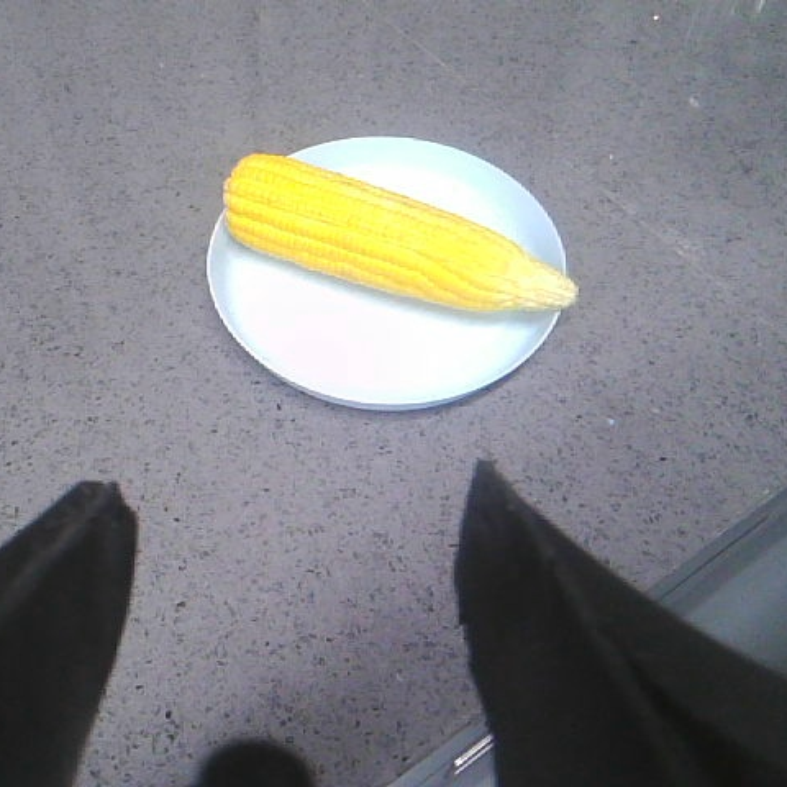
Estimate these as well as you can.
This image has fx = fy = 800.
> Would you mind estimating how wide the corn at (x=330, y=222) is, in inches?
1.8 inches
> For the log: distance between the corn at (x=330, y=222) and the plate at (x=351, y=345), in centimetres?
6.1 centimetres
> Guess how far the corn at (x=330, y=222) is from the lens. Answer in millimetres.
391 millimetres
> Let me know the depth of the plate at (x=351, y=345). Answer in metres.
0.400 metres
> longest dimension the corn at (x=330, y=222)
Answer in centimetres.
17.7 centimetres
